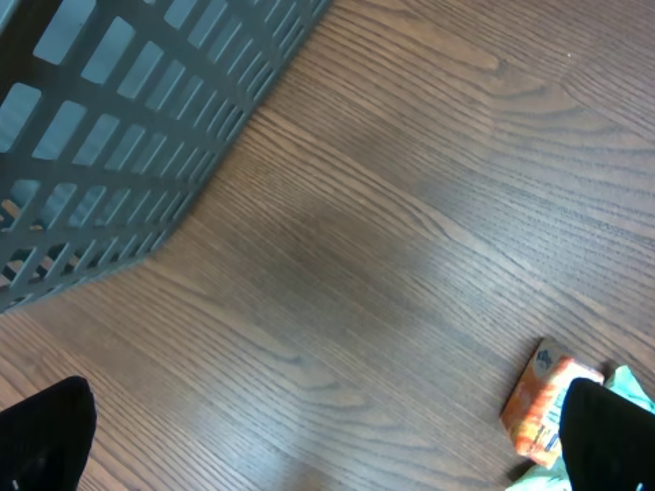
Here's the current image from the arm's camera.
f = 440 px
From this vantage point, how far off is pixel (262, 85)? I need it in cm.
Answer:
34.1cm
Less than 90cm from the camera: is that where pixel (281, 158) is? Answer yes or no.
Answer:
Yes
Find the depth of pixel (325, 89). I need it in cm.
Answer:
36.2cm
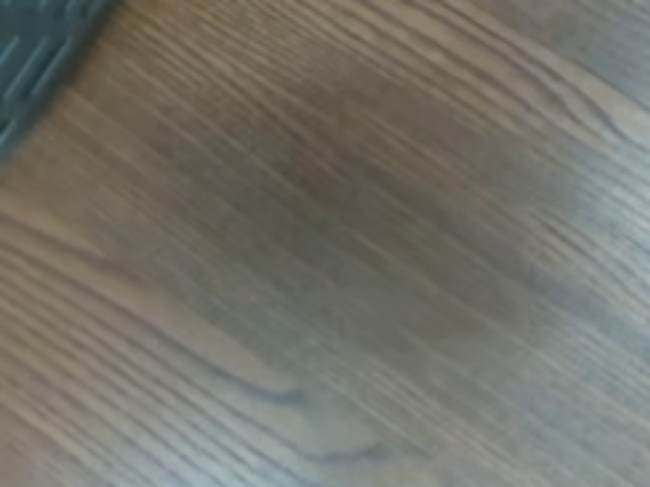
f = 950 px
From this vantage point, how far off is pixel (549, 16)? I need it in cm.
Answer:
34.5cm
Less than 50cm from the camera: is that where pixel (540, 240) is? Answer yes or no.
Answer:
Yes
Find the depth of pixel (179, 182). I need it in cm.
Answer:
38.1cm
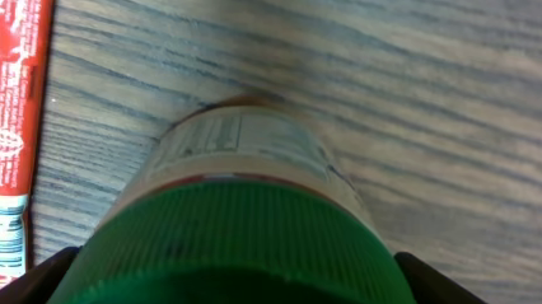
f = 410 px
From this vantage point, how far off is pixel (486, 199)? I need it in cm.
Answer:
14.1cm
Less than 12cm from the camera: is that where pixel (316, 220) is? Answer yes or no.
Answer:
Yes
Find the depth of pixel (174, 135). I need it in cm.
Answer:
11.4cm
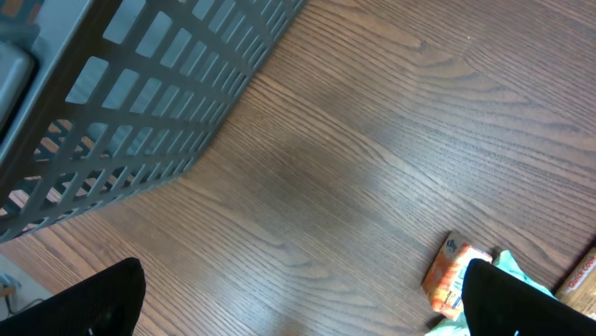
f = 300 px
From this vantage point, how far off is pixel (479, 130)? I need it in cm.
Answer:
33.1cm
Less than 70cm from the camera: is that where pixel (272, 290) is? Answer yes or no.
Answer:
Yes
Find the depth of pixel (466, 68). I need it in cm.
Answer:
33.1cm
